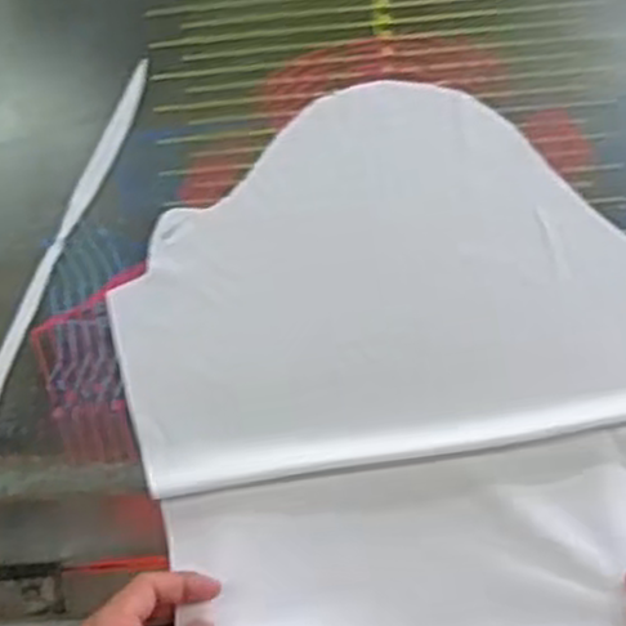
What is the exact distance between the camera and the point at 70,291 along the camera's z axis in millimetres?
608

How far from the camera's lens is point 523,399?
635 millimetres

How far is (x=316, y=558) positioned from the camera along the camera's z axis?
60.1 centimetres

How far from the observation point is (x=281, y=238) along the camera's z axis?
2.044ft

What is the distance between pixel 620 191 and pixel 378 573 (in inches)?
10.90

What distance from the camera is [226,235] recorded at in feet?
2.035

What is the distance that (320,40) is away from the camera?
628 millimetres

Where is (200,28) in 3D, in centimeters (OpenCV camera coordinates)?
(-7.1, -17.7, 62.4)

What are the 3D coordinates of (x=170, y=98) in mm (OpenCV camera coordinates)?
(-89, -134, 620)

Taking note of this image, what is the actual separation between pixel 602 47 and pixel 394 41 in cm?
12.7

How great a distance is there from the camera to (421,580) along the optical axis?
1.975 ft

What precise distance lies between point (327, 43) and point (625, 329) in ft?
0.828

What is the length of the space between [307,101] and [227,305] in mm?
135

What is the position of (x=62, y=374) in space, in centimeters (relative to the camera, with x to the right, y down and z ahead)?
(-15.5, 3.8, 60.4)

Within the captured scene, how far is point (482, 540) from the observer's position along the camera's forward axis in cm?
61.3

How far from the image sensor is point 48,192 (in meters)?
0.609

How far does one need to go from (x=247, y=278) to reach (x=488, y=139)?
16.8 centimetres

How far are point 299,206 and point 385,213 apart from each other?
0.174ft
